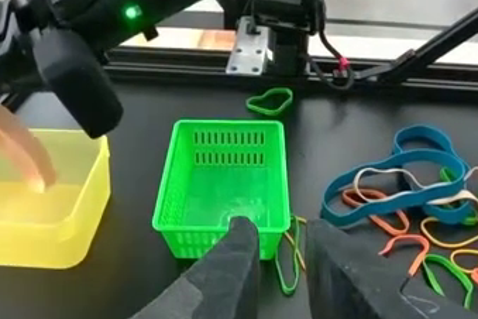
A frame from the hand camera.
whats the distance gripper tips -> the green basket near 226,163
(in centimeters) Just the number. 39.4
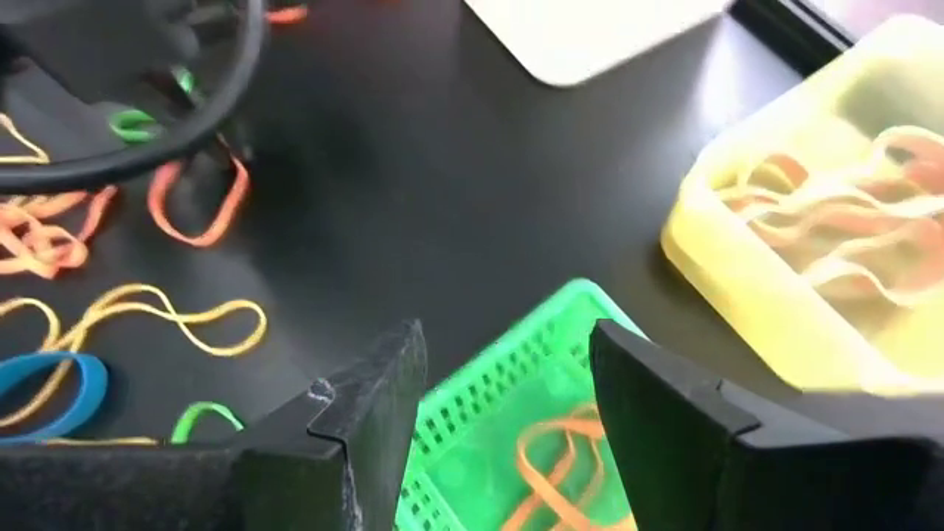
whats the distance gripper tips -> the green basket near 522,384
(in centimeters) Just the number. 12.6
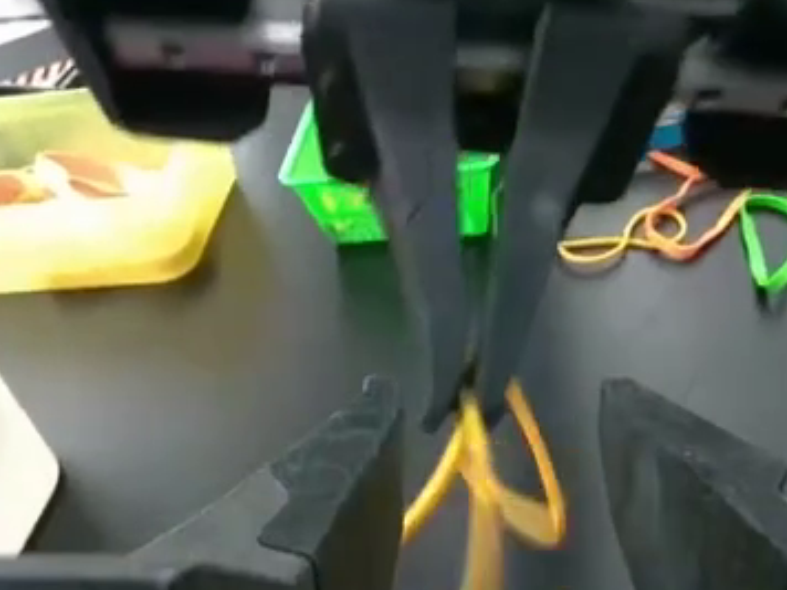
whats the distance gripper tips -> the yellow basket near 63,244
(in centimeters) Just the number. 35.8
